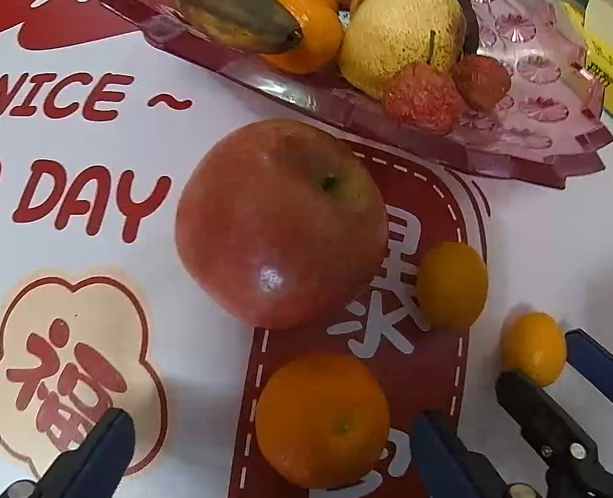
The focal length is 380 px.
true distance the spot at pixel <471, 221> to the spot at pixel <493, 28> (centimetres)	15.1
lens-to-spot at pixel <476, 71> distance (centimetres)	15.7
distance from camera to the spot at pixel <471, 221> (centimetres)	18.3
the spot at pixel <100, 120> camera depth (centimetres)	15.4
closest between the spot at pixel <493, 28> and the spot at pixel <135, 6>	spot at pixel <135, 6>
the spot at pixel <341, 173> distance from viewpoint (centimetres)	11.3
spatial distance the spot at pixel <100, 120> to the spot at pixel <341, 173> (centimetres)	12.1
